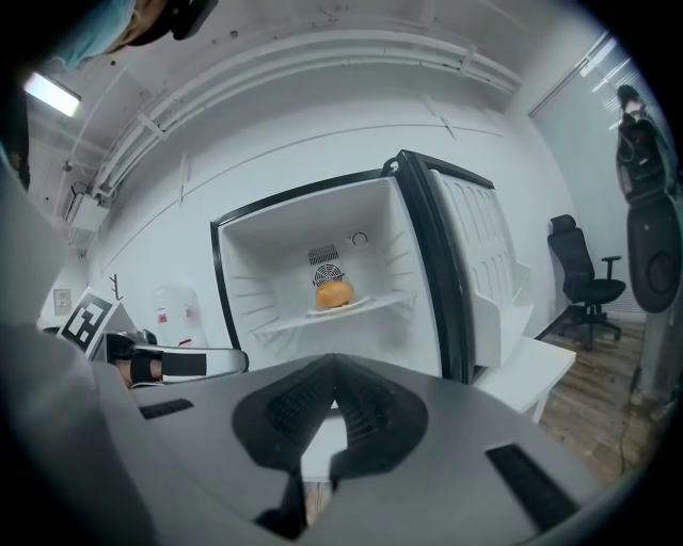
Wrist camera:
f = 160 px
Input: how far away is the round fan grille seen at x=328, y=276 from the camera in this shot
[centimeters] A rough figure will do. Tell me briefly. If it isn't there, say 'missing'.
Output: Roughly 47 cm.
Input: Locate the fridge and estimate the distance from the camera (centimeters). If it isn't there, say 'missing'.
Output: x=279, y=240, 43 cm
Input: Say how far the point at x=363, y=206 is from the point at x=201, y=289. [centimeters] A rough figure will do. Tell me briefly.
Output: Approximately 122 cm.
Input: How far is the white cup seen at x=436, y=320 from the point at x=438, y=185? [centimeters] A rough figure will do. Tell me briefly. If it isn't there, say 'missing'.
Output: missing
